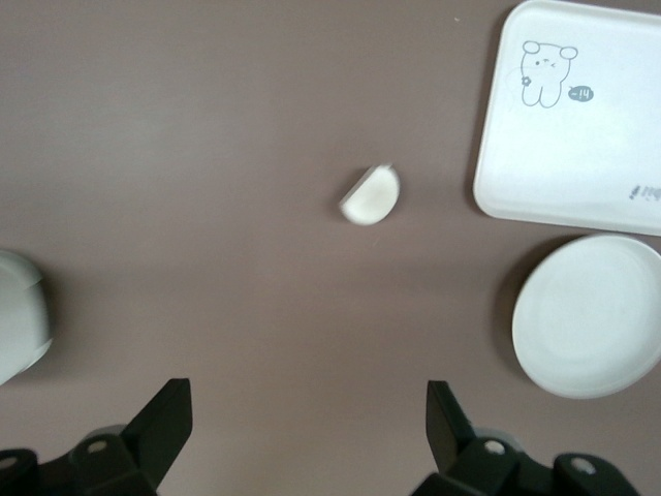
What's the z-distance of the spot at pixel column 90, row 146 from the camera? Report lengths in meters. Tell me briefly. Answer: Depth: 0.415 m.
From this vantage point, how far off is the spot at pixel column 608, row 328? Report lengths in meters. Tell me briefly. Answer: Estimated at 0.493 m.
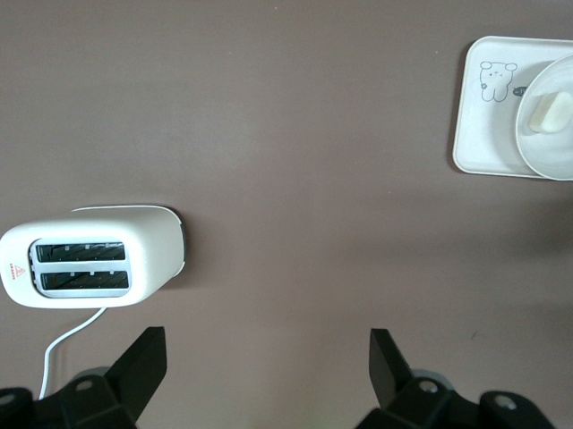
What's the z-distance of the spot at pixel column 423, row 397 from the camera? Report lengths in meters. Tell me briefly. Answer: Depth: 0.100 m.
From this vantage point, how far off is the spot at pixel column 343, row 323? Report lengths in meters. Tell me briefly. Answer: Estimated at 0.655 m.
